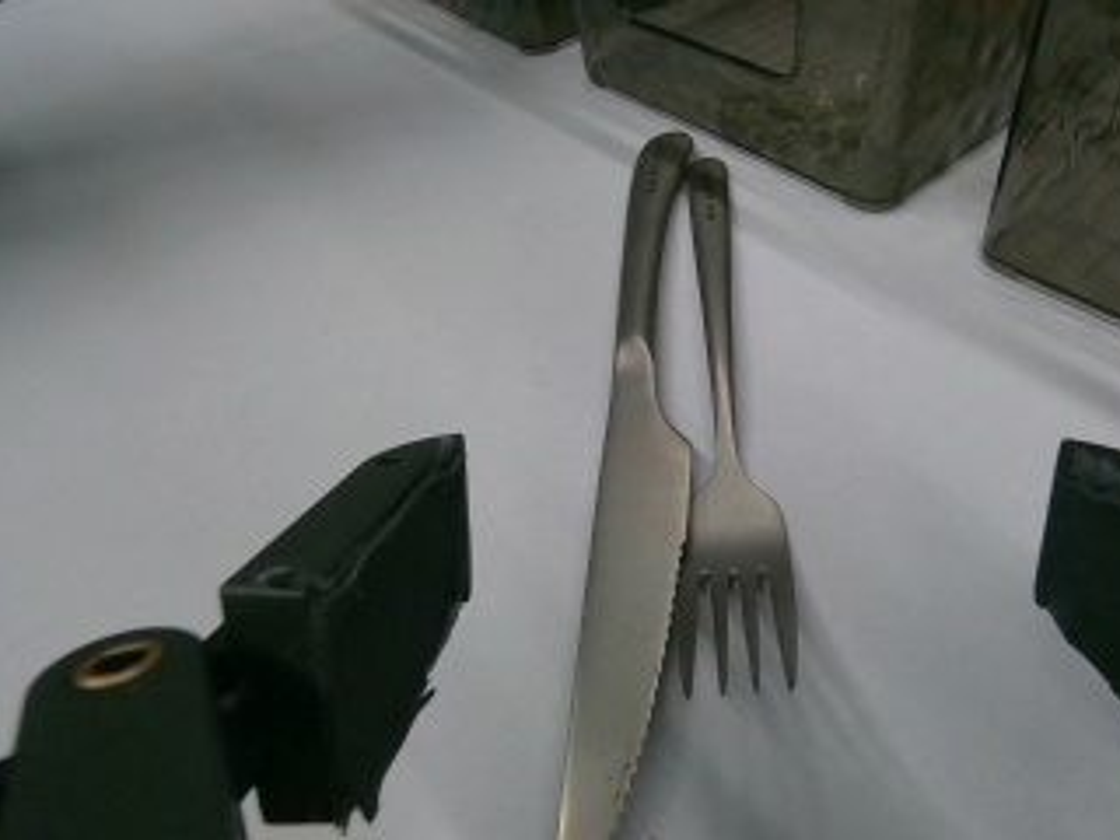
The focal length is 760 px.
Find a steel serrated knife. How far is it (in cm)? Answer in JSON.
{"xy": [645, 453], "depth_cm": 17.1}
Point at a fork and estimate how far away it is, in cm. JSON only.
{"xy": [736, 554], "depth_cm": 15.3}
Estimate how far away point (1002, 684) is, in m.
0.134
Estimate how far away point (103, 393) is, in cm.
20.8
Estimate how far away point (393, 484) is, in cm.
7.9
